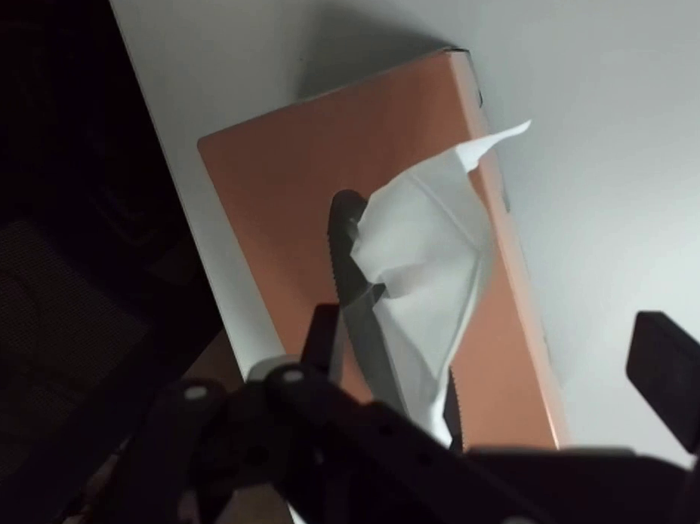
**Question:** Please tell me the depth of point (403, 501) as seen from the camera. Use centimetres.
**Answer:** around 7.8cm

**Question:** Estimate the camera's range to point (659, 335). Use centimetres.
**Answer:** around 14.0cm

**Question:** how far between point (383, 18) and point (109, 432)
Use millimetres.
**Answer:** around 370mm

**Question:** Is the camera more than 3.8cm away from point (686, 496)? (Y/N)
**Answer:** Y

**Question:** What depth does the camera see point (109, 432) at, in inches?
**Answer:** around 17.8in

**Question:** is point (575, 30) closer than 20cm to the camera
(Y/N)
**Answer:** N

